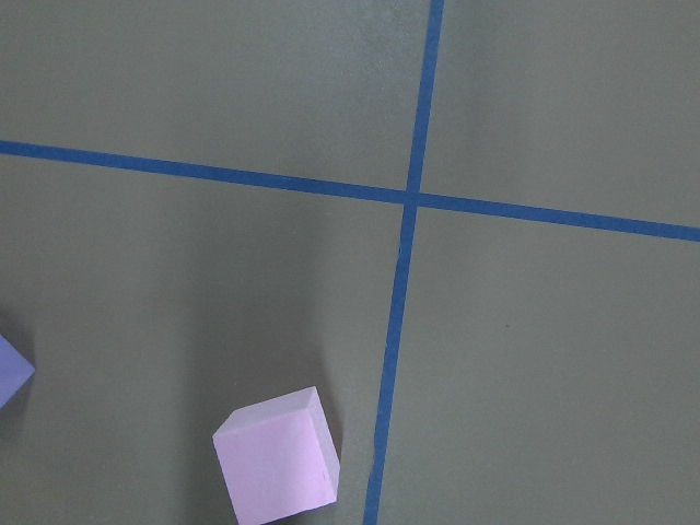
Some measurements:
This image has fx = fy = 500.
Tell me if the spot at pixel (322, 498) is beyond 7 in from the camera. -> yes
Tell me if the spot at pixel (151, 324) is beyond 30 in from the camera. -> no
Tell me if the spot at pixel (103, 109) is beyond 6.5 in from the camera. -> yes
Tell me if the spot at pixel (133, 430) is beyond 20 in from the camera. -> no
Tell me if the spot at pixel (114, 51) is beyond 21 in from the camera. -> no
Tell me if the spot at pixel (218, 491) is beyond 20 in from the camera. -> no
